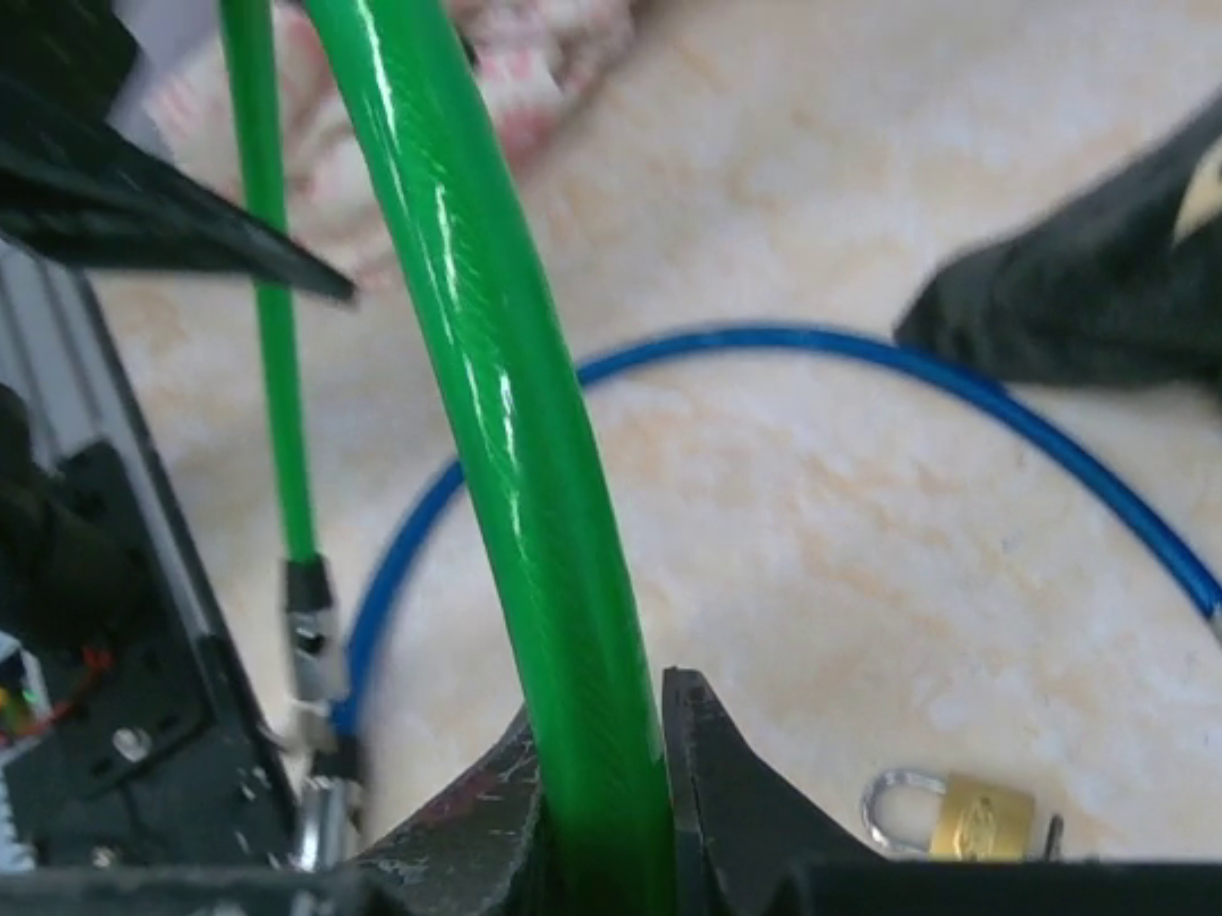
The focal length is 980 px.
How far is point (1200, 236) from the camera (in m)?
0.337
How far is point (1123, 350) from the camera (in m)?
0.386
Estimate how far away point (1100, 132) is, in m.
0.483
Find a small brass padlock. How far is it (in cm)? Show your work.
Pixel: (987, 815)
Edge pixels: (861, 807), (1032, 827)
Apparent size = √((1032 - 861)² + (827 - 807)²) = 172 px
True size ≈ 6.1 cm
Distance = focal length · true size / apparent size = 980 · 6.1 / 172 = 34.8 cm
